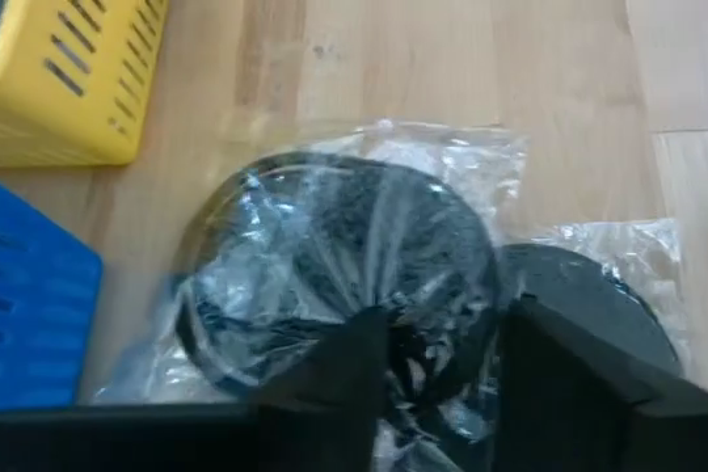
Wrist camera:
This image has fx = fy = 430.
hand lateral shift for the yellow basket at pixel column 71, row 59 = 0.095 metres left
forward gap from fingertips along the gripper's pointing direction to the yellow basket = 0.018 metres
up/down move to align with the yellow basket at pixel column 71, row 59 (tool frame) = 0.062 metres up
